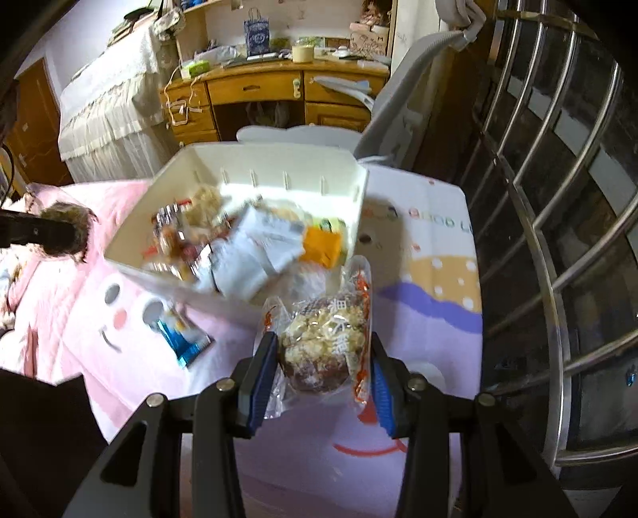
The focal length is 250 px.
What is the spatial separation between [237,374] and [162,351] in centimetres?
25.2

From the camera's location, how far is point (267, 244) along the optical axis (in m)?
0.247

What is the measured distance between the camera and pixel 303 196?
381mm

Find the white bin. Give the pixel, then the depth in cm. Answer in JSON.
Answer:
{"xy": [359, 207], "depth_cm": 25.3}

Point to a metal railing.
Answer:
(543,261)

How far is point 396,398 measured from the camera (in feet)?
0.222

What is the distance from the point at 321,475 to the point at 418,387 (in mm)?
211

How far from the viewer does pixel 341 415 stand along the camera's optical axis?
0.226 m

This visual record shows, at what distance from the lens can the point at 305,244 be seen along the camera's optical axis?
10.82 inches

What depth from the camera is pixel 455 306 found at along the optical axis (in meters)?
0.286

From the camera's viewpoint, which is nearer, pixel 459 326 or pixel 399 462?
pixel 399 462

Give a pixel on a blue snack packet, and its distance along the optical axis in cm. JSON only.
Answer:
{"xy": [181, 336], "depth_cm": 24.8}

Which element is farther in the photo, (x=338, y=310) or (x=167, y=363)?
(x=167, y=363)

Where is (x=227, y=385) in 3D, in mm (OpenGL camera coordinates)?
(-31, -38, -72)

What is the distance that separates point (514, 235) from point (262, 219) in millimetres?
434

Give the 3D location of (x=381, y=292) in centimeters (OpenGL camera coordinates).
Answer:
(7.6, -2.2, -29.8)

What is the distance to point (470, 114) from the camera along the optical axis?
512 mm

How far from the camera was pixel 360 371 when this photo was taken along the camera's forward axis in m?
0.097

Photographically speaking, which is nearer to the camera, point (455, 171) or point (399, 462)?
point (399, 462)

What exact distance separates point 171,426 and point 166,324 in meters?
0.237
